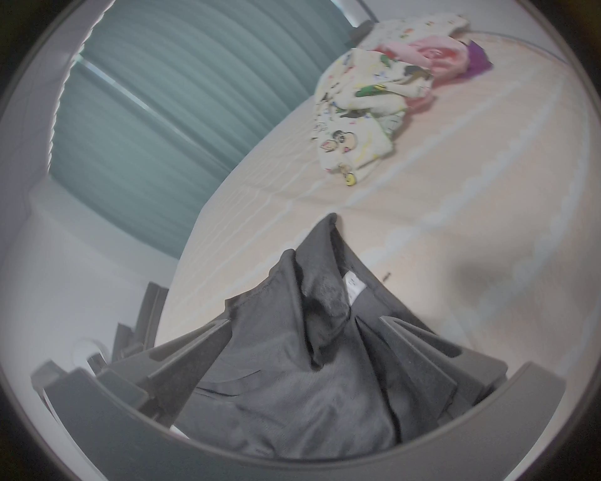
**I'd like to know the distance between the point at (351, 281) and the point at (168, 196). I need it in inches. Round it. Format: JSON**
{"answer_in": 84}

**Which of these two is further from the camera: the point at (394, 375), the point at (351, 281)? Format: JSON**
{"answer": "point at (351, 281)"}

**Which is closer to the camera if you compare the point at (234, 125) and the point at (168, 196)? Format: JSON**
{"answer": "point at (234, 125)"}

**I'd like the distance from the camera to the point at (210, 174). I need it in inches. Round it. Format: JSON**
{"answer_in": 57}

**The point at (366, 175) is how far from the camera? I need it in inches. Round it. Format: JSON**
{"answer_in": 7}

**How much distance separates the camera from the point at (187, 188)? I need it in inches. Round it. Format: JSON**
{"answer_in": 59}

